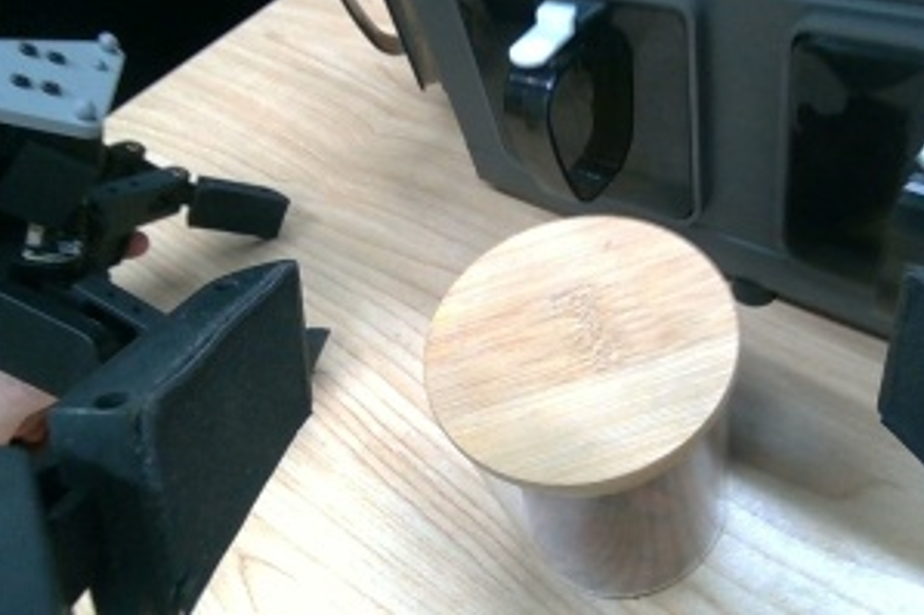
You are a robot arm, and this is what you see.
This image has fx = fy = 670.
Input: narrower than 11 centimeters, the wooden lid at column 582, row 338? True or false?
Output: true
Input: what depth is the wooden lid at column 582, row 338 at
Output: It's about 14.1 centimeters away.
